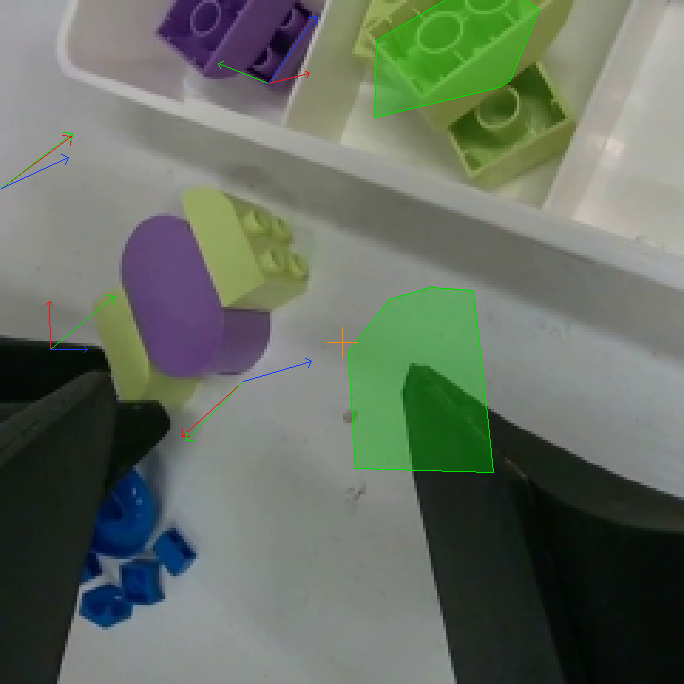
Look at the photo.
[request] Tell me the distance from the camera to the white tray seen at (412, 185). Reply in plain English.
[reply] The camera's distance to the white tray seen at (412, 185) comes out to 0.165 meters.
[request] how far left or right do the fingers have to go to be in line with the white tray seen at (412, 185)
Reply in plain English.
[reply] Laterally, the white tray seen at (412, 185) lies away from the gripper tips by 0.038 meters to the right.
